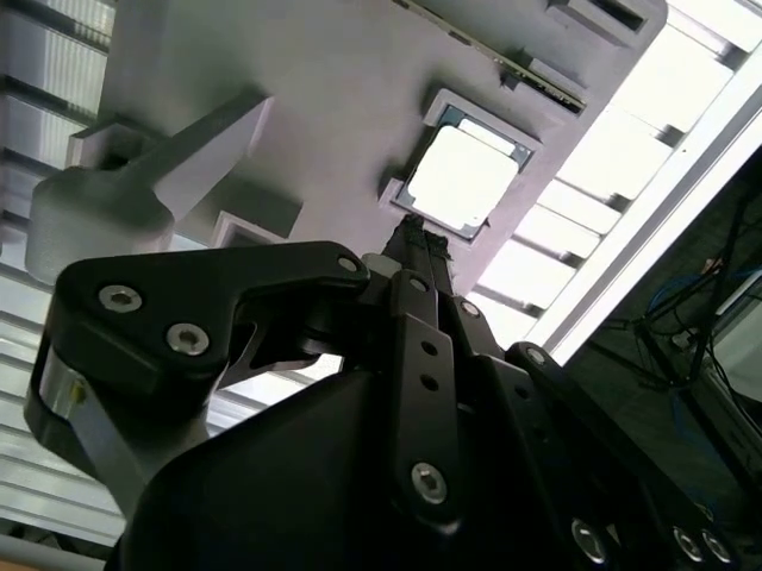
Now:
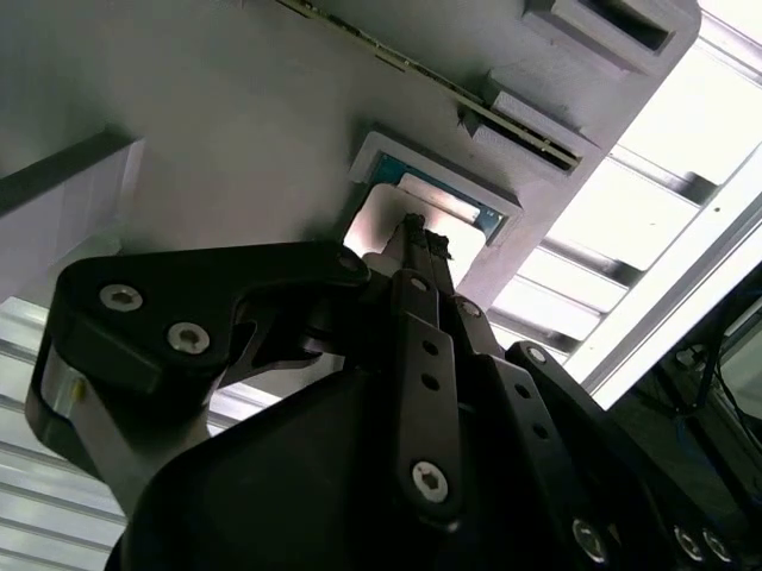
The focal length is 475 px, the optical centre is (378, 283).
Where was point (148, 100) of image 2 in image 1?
[281, 66]
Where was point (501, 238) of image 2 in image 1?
[529, 168]
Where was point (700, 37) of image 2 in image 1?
[668, 24]
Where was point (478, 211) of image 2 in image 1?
[513, 147]
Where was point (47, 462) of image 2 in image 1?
hidden
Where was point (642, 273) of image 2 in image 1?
[631, 201]
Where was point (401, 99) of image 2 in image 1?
[461, 66]
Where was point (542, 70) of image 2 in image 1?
[560, 46]
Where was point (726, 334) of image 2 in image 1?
[717, 313]
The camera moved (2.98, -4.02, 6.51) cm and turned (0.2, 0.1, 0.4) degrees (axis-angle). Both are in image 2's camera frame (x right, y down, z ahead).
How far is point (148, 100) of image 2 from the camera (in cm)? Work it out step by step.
Match in image 1: (281, 66)
Lens distortion: small
Corrected for the turn = (281, 66) rotated by (-0.2, -0.1, -0.4) degrees = (279, 69)
Disparity in x = 279 - 148 = 131 px
Pixels from centre = 279 - 378 = -99 px
Depth = (focal length * move right - pixels from centre * move ahead) / disparity = (475 * 2.98 - (-99) * 6.51) / 131 = (1415.5 - (-644.49)) / 131 = 2059.99 / 131 = 15.7 cm
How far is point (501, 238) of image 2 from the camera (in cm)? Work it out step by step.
Match in image 1: (529, 168)
Lens distortion: small
Corrected for the turn = (529, 168) rotated by (-0.2, -0.1, -0.4) degrees = (527, 169)
Disparity in y = 169 - 238 = -69 px
Pixels from centre = 169 - 283 = -114 px
Depth = (focal length * move down - pixels from centre * move ahead) / disparity = (475 * (-4.02) - (-114) * 6.51) / (-69) = (-1909.5 - (-742.14)) / (-69) = -1167.36 / (-69) = 16.9 cm
